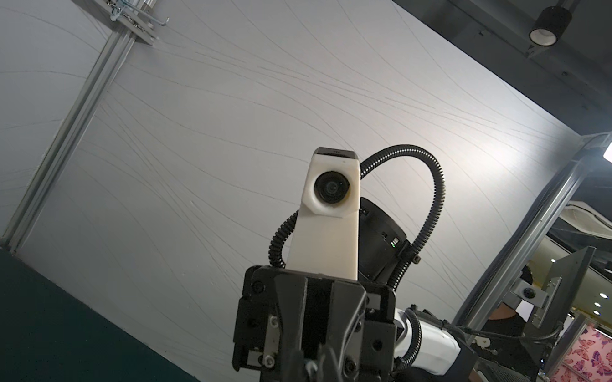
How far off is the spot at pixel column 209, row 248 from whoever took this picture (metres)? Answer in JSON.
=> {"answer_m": 0.745}
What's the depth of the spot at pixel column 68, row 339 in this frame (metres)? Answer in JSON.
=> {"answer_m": 0.599}
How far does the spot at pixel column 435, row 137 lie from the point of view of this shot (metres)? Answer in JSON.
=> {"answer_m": 0.718}
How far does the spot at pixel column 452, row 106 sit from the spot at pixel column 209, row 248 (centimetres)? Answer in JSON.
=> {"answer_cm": 65.4}
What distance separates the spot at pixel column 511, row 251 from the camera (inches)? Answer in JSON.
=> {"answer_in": 28.0}
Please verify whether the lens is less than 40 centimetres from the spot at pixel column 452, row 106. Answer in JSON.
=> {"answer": false}
